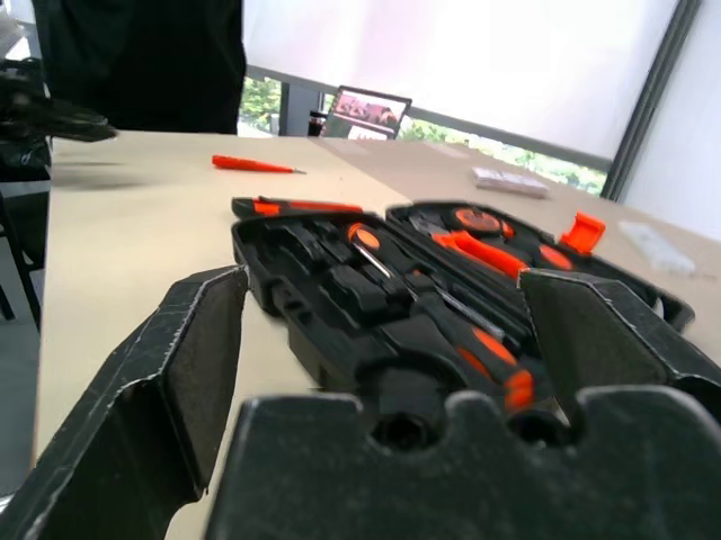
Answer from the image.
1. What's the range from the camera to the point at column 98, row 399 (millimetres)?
57 millimetres
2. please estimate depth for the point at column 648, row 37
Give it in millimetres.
775 millimetres
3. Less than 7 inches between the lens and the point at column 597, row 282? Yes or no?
yes
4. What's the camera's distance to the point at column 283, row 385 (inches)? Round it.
9 inches
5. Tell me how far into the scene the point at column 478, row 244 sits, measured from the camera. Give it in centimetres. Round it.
38 centimetres
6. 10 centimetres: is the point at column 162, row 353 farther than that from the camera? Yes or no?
no
